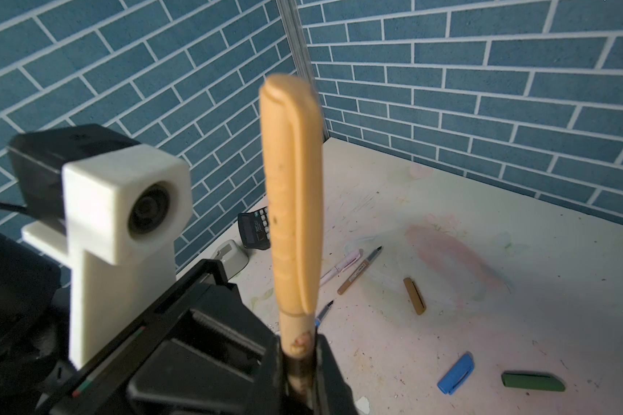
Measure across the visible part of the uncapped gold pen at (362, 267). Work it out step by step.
Real span ≈ 12.3 cm
Edges: (338, 294), (381, 246)
Span in the image = √((381 − 338)² + (294 − 246)²) = 64 px
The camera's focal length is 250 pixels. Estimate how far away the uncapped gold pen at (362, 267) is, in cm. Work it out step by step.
Distance = focal length × real span / span in the image = 250 × 12.3 / 64 = 48.0 cm
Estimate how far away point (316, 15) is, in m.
0.574
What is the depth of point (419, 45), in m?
0.450
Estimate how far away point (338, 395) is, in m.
0.064
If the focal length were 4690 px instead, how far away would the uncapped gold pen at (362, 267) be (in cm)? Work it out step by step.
Distance = focal length × real span / span in the image = 4690 × 12.3 / 64 = 901.4 cm
